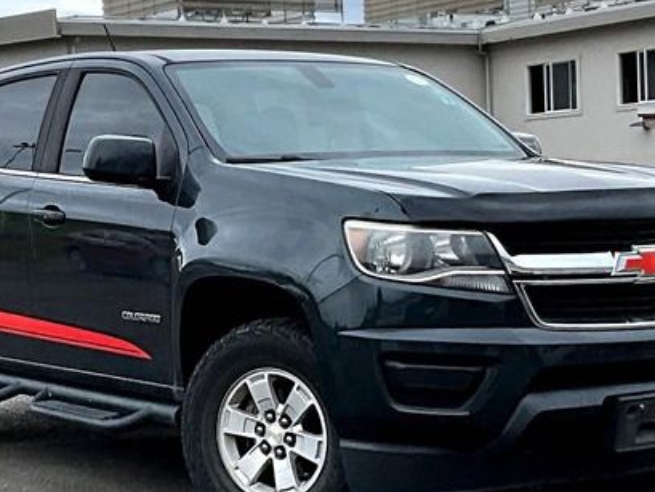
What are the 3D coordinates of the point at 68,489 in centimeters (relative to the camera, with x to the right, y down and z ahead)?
(-117, 110, 694)

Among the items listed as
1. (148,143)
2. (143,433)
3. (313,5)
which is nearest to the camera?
(148,143)

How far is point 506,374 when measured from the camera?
519 cm

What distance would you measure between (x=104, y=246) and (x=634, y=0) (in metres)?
24.2

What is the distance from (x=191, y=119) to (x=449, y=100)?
5.12ft

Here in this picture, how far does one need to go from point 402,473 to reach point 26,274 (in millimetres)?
2352

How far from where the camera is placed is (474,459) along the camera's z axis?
529 centimetres

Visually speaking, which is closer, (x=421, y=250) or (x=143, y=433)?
(x=421, y=250)

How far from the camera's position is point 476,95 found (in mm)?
30782

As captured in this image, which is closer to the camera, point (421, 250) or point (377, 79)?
point (421, 250)

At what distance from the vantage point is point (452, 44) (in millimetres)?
30068

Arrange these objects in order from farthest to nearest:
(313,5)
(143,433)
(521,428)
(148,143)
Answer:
(313,5)
(143,433)
(148,143)
(521,428)

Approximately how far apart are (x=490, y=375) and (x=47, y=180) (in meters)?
2.62

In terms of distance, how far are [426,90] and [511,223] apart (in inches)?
87.6

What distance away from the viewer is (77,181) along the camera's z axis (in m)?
6.74

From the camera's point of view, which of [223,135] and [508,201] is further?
[223,135]

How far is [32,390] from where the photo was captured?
7.00 metres

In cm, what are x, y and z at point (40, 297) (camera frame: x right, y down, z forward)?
(-127, 23, 680)

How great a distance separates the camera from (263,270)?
5.61 meters

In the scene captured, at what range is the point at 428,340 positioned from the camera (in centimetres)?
521

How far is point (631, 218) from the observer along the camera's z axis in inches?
214

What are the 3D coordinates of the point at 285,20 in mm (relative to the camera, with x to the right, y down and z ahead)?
(-809, -4378, 30129)

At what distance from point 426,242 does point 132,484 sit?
2.41 m
